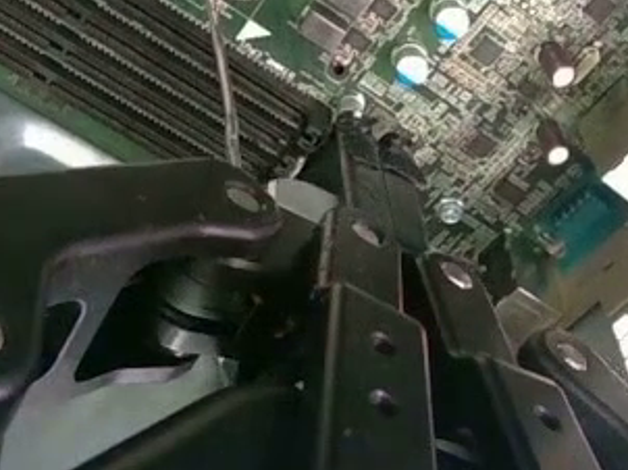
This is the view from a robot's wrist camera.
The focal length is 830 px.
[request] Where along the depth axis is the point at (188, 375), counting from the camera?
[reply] I'd say 4.3 inches.
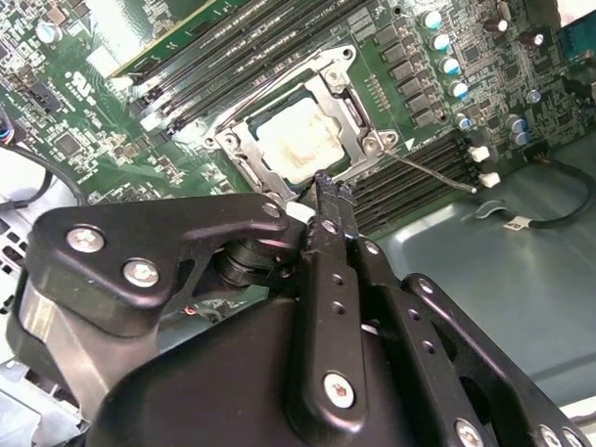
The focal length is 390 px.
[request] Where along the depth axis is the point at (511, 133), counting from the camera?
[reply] I'd say 9.2 inches.
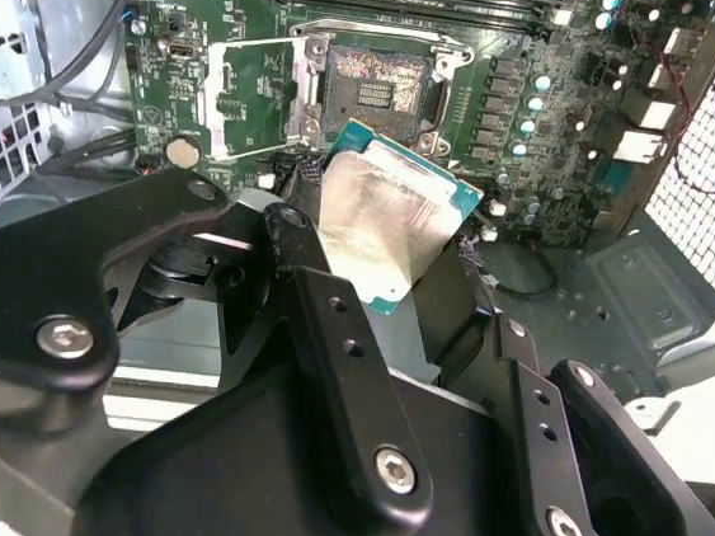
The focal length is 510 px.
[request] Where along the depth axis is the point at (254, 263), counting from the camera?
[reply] I'd say 4.2 inches.
